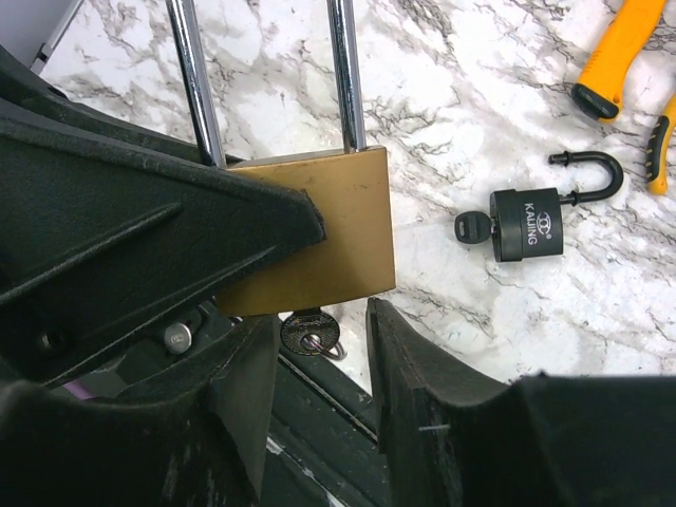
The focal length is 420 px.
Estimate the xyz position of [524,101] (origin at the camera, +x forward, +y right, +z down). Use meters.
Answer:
(0.342, 0.153, -0.129)

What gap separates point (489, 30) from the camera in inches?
13.77

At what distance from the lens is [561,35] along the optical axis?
337 mm

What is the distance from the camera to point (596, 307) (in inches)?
12.84

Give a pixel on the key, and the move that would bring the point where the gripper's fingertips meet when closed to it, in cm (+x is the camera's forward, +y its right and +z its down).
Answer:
(310,336), offset (-1.3, -0.4, 0.7)

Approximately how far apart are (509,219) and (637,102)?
0.141 m

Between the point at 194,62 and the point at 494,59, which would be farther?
the point at 494,59

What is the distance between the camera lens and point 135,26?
431 mm

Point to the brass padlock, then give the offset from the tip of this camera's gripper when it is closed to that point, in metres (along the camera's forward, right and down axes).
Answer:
(354, 227), offset (-0.030, 0.010, -0.028)

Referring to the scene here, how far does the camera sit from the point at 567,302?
0.331 metres

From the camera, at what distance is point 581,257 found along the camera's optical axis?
0.329m

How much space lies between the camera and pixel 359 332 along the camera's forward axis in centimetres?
36.9

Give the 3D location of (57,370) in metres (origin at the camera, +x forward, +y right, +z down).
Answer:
(0.100, -0.069, 0.028)

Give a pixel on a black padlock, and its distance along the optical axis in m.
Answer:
(529, 225), 0.314 m

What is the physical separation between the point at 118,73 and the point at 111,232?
1.396ft

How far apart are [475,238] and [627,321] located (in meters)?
0.135

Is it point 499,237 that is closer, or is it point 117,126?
point 117,126

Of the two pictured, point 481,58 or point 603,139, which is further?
point 481,58

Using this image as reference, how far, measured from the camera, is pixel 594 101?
310mm
